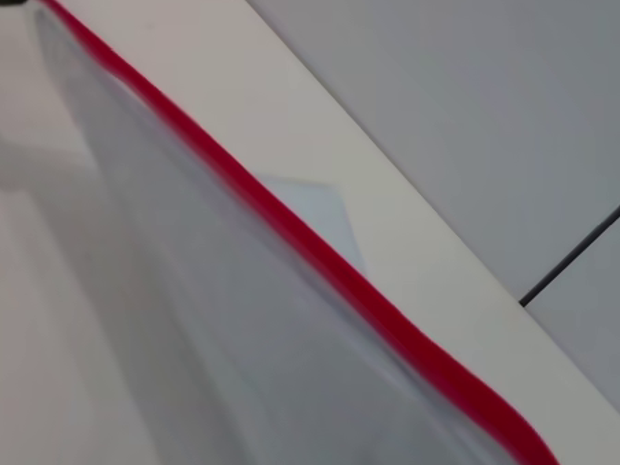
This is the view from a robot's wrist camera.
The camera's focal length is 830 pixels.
which one is more distant point <527, 58> or point <353, 34>
(1) point <353, 34>
(2) point <527, 58>
1
Tell me how far into the scene point <534, 113> sits, measured from the camera.
(1) 43.0 cm
(2) 61.0 cm
1
How far does point <456, 33> sit from point <383, 77>?
(1) 1.2 cm
(2) 2.6 cm
(3) 0.6 cm
(4) 5.7 cm
4
Camera-to-point <538, 243> range?
(1) 31.7 cm
(2) 45.5 cm
2
More than 30 cm between the camera and point <456, 33>?
(1) Yes
(2) No
1
Estimate depth: point <462, 113>.
(1) 30.6 cm
(2) 20.5 cm
(3) 45.7 cm
(4) 68.3 cm
3
